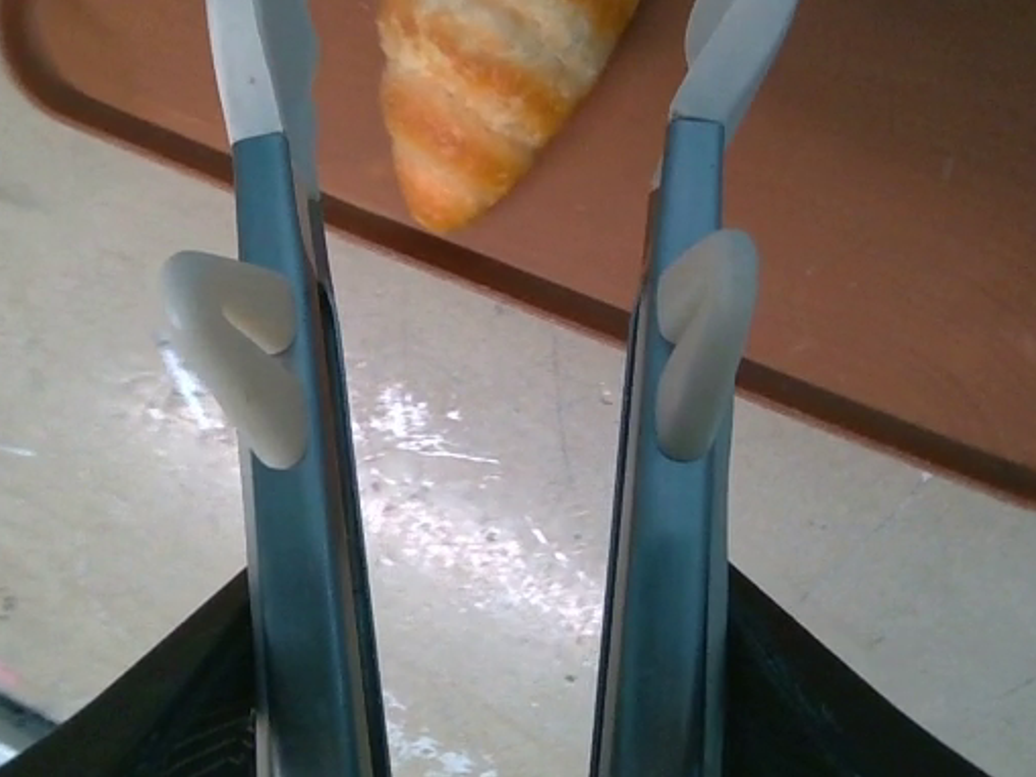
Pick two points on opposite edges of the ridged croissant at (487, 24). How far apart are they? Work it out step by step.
Real size ≈ 6.2 cm
Opposite edges: (381, 5), (614, 47)
Size in the image = √((614 - 381)² + (47 - 5)²) = 237 px
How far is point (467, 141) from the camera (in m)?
0.209
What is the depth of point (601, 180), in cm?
23.9
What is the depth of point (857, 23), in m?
0.220
